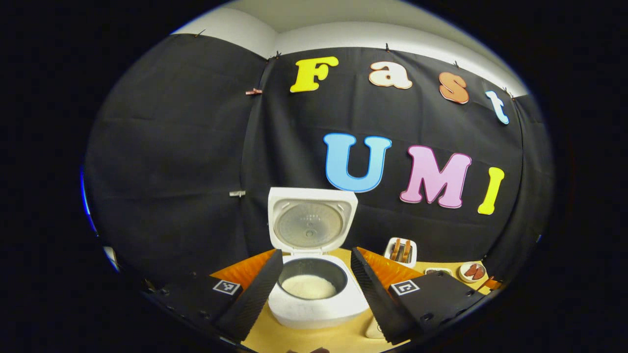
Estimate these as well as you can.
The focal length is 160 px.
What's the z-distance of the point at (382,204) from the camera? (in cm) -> Its depth is about 69.9 cm.
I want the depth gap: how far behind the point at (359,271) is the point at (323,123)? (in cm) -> Around 66.7 cm, I think.
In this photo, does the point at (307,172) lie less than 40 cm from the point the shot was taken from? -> no
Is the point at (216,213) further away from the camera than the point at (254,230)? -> no
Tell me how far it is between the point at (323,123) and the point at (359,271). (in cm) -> It's about 79.3 cm.
